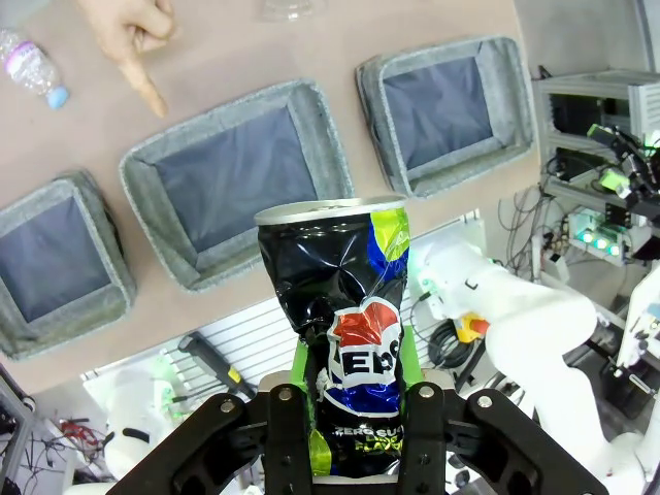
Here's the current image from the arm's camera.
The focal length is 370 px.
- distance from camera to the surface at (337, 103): 21.7 inches
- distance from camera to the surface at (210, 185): 20.9 inches
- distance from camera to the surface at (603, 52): 72.9 inches
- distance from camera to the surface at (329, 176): 22.6 inches
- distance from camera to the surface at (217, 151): 20.3 inches
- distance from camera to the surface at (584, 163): 65.0 inches
